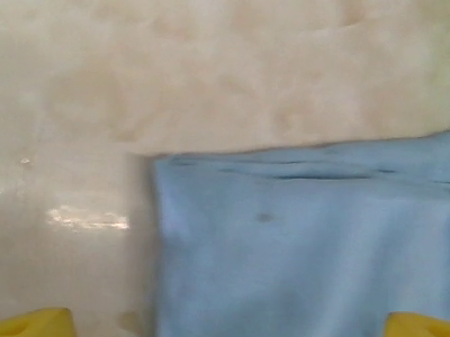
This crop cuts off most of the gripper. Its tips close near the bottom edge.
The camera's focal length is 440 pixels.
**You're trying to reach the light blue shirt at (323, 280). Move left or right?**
Right.

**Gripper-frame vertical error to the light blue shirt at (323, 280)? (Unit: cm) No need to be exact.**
5 cm down.

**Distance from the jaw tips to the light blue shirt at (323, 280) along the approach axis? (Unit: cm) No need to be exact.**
About 8 cm.

